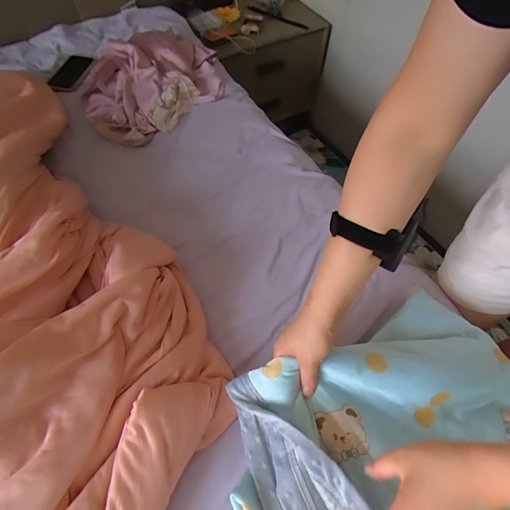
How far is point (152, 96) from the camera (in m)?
0.838
